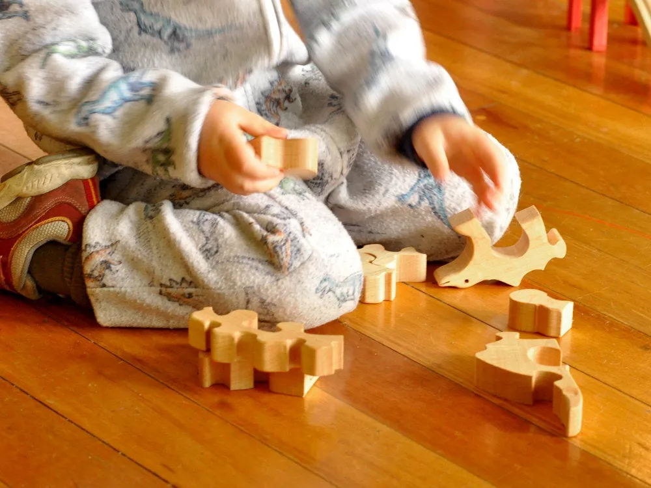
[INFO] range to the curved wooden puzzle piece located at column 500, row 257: 1.42 m
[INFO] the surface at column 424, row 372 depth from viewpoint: 1.29 m
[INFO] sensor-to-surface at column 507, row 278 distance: 1.43 m
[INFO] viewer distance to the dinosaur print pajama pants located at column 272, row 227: 1.34 m
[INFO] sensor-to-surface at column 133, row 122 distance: 1.33 m
